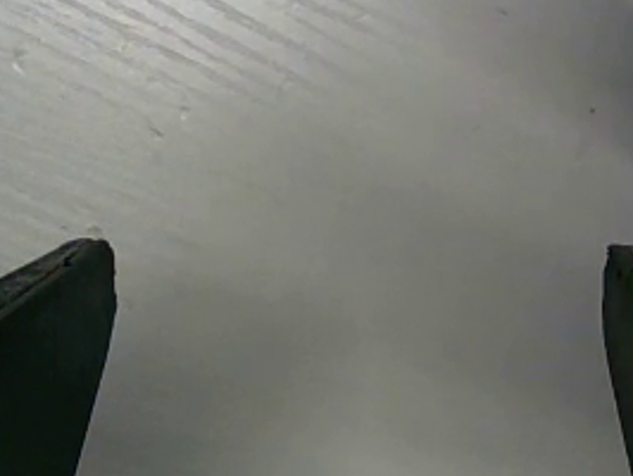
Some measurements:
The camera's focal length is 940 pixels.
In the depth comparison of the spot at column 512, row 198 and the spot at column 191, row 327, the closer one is the spot at column 191, row 327.
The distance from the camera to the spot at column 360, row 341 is 25 cm.
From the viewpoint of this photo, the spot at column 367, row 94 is 24 cm away.
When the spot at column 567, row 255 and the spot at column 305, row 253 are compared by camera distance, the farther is the spot at column 567, row 255.
